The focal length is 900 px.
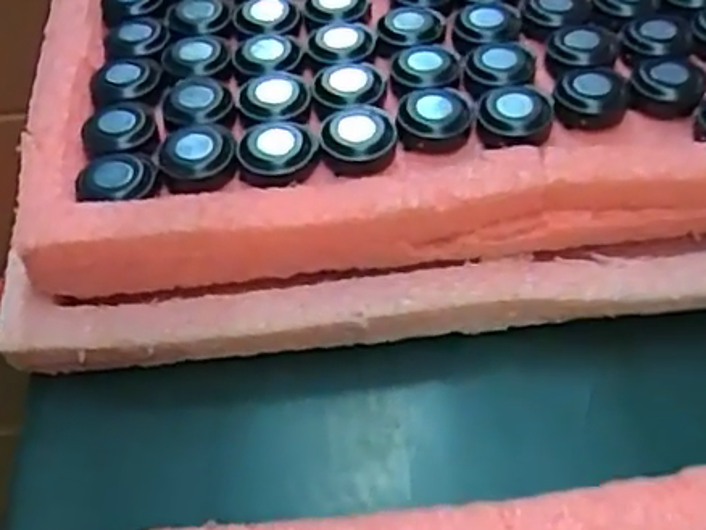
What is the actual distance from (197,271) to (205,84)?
8.9cm

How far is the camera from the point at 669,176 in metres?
0.322

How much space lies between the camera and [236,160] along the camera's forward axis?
342 millimetres

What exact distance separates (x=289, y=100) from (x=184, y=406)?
129 millimetres

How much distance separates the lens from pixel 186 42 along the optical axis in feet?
1.284

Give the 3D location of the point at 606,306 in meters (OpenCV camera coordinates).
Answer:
(0.092, 0.015, 0.329)

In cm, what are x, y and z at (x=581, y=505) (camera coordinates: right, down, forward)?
(6.6, 6.9, 26.1)

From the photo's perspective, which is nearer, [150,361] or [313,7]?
[150,361]

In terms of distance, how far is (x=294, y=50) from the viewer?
0.389 m

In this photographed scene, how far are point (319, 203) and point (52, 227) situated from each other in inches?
3.68

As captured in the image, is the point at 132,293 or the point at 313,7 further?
the point at 313,7

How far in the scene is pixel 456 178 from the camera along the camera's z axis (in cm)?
32.2

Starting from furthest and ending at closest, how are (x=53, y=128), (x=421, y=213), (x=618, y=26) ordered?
(x=618, y=26) → (x=53, y=128) → (x=421, y=213)

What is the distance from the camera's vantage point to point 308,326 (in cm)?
32.3

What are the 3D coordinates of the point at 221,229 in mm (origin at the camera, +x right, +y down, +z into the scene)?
(-46, -12, 312)

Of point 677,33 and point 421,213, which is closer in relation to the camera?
point 421,213

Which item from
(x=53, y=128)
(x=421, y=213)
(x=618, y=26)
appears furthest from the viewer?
(x=618, y=26)

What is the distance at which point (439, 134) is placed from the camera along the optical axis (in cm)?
34.5

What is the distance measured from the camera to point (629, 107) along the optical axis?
36.3 cm

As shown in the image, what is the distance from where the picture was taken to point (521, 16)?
0.400 metres

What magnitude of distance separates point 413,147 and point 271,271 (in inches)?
3.00

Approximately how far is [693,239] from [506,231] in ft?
0.241

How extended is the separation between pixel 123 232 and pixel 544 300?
0.498 ft
